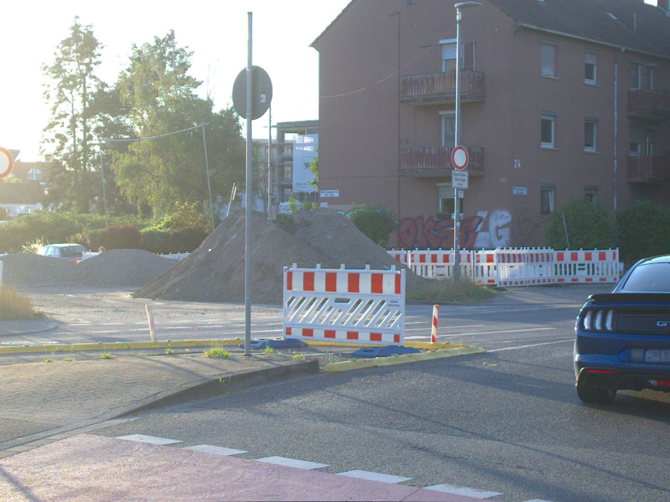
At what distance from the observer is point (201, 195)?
76843 millimetres

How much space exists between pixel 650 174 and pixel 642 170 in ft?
1.36

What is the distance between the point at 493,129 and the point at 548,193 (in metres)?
3.25

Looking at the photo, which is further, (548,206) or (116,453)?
(548,206)

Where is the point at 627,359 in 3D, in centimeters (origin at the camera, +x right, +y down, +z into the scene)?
(232, 86, 1142)

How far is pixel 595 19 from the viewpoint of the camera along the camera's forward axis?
5993cm

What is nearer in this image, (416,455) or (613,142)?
(416,455)

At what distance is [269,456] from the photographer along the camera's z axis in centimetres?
996

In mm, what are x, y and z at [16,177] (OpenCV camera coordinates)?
(-5771, -1328, 25885)

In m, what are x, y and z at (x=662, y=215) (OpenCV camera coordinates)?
(12.30, -1.31, 54.10)

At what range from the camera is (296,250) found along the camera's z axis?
36159 mm

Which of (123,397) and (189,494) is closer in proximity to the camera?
(189,494)

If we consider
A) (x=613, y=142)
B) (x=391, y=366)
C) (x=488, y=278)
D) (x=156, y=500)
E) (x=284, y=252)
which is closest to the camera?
(x=156, y=500)

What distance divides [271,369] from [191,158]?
64433 millimetres

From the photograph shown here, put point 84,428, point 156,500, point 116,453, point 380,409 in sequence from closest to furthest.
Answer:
point 156,500, point 116,453, point 84,428, point 380,409

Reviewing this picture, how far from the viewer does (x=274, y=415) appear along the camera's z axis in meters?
12.0

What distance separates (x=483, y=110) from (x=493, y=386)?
1619 inches

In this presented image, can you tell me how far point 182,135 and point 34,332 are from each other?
5611cm

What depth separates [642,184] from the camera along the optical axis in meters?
61.0

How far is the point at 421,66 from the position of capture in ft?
186

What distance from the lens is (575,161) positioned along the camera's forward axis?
56.7 metres

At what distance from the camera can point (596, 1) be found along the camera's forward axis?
63891 mm

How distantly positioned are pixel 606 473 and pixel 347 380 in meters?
5.68
